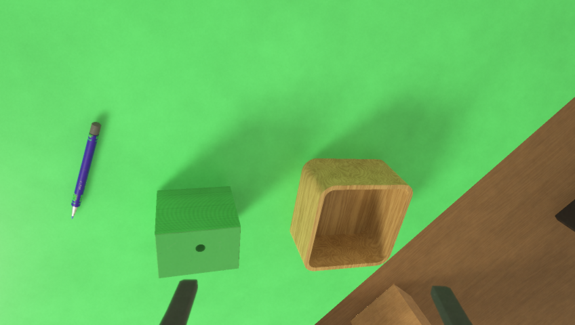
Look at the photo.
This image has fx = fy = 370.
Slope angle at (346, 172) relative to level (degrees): 90°
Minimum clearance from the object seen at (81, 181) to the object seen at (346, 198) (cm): 18.2 cm
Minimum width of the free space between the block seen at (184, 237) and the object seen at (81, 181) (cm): 5.7 cm
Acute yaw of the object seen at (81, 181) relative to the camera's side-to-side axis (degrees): 65°
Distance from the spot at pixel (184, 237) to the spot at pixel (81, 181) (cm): 10.0 cm
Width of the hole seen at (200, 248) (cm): 0.8 cm
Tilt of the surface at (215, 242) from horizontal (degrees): 0°
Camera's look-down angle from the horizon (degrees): 57°
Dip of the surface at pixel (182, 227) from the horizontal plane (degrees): 90°
